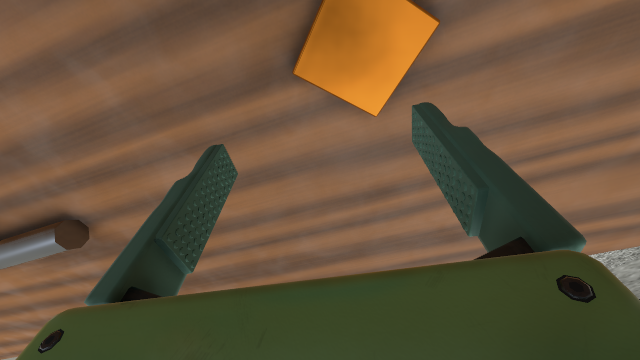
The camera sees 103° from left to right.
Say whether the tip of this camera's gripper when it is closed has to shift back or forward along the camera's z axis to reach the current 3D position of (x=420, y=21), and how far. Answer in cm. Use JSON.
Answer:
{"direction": "forward", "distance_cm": 2.3}

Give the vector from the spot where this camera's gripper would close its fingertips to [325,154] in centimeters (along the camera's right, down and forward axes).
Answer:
(0.7, -0.3, 10.1)

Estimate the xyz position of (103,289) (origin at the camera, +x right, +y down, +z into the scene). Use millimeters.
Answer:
(-64, 32, 75)

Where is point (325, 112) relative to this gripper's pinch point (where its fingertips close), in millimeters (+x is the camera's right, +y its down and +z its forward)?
(6, -37, 76)

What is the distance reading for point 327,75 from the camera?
0.188 meters

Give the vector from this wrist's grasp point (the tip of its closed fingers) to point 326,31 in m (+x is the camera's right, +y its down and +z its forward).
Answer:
(0.006, -0.079, 0.027)

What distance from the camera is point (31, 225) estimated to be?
0.307 meters

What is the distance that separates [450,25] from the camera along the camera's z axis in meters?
0.181

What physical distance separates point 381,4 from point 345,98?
63 mm

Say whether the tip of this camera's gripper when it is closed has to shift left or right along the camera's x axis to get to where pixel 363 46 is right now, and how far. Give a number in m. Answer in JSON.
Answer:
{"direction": "right", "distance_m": 0.032}

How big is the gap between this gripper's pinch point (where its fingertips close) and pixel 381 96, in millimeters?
85

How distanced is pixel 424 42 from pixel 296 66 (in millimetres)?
90

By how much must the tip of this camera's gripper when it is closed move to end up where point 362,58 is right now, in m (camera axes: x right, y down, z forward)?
(0.032, -0.065, 0.037)

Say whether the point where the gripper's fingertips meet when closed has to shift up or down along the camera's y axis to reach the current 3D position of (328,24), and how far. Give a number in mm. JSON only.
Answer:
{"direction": "up", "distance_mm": 82}

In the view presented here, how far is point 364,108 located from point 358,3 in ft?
0.229

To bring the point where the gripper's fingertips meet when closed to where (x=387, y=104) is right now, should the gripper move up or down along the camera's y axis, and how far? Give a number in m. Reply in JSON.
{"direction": "up", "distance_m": 0.043}

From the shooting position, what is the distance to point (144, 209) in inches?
11.43

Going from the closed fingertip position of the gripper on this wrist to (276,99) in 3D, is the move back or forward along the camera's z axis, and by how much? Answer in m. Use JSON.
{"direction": "forward", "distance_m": 0.069}

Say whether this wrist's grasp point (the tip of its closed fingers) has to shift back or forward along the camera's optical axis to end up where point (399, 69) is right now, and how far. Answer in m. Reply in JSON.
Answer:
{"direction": "forward", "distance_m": 0.041}

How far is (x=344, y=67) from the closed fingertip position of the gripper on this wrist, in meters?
0.075
